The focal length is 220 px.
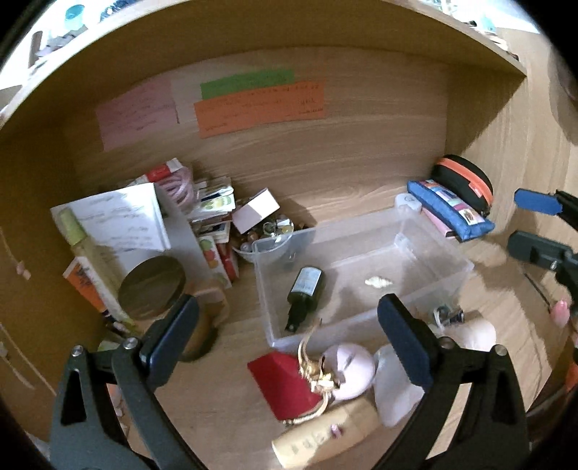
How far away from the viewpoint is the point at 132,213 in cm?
17.1

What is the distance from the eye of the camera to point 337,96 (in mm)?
321

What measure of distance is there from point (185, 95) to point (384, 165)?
394 millimetres

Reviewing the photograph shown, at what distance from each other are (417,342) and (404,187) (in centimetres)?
47.5

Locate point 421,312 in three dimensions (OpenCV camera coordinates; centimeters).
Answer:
(17.7, 10.5, 24.7)

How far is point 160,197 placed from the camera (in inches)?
7.65

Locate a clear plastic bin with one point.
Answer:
(430, 275)

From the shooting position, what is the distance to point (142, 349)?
2.41 inches

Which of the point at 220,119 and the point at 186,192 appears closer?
the point at 186,192

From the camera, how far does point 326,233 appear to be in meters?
0.32

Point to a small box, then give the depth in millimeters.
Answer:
[255,213], 319 millimeters

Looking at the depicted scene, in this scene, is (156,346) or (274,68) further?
(274,68)

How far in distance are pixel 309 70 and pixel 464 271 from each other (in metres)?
0.37

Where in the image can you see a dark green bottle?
(305, 291)

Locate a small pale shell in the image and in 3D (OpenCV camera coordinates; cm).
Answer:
[378, 282], at (13.1, 7.1, 30.6)

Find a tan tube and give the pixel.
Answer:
(325, 434)

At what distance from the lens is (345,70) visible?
29.5 centimetres

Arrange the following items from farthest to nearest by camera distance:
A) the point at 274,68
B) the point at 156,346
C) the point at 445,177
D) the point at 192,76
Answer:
the point at 445,177
the point at 274,68
the point at 192,76
the point at 156,346

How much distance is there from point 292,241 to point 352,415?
239mm

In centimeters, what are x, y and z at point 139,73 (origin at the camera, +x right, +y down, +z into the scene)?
(-20.8, -22.4, 19.3)

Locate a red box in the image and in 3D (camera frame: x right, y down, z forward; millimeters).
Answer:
(282, 381), at (-7, 141, 180)

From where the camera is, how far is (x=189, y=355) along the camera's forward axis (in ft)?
0.71

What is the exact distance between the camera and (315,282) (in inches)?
10.92
